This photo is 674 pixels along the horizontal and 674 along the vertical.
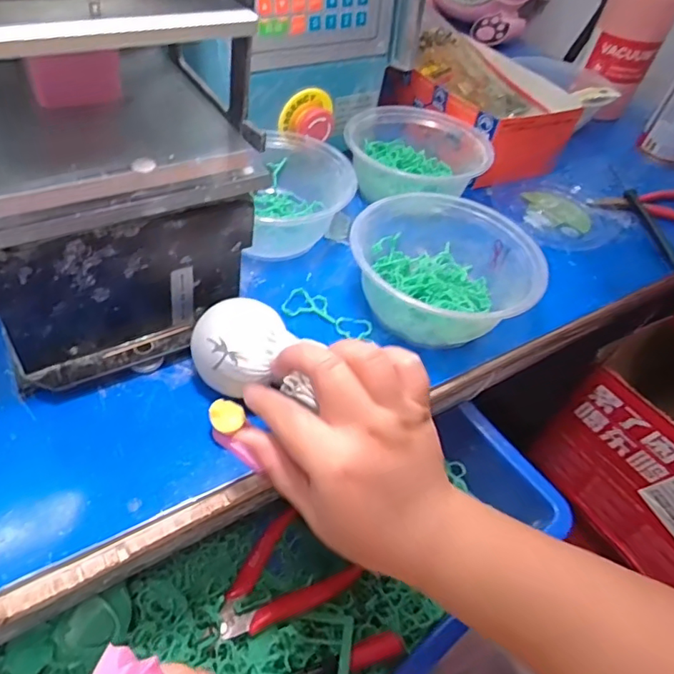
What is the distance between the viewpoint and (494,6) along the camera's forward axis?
79.9cm

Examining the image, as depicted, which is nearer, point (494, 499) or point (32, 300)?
point (32, 300)

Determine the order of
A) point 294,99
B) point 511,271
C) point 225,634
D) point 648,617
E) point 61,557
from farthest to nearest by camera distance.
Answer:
point 294,99
point 511,271
point 225,634
point 648,617
point 61,557

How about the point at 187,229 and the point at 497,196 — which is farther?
the point at 497,196

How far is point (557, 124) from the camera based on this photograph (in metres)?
0.542

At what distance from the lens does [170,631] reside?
349 millimetres

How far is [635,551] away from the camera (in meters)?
0.604

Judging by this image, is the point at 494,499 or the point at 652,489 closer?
the point at 494,499

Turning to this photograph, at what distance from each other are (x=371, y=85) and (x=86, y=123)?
1.066ft

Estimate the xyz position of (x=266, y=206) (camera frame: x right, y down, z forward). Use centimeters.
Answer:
(-6.9, -12.2, 46.7)

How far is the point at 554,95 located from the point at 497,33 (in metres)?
0.322

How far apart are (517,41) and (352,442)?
978mm

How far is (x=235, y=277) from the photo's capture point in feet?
1.151

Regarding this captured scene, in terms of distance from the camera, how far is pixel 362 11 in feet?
1.447

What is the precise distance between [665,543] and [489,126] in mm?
442

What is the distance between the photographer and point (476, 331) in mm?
378

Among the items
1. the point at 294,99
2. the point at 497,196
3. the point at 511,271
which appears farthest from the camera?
the point at 497,196

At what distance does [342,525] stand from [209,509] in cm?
8.5

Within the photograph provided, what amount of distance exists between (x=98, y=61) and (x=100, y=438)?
0.216 metres

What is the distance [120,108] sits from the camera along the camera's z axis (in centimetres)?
27.4

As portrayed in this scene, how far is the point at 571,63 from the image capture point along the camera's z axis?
2.333ft

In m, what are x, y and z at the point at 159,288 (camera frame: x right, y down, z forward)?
(-0.116, -0.032, 0.318)

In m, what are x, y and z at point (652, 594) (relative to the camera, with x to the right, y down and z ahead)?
(0.163, 0.135, 0.315)
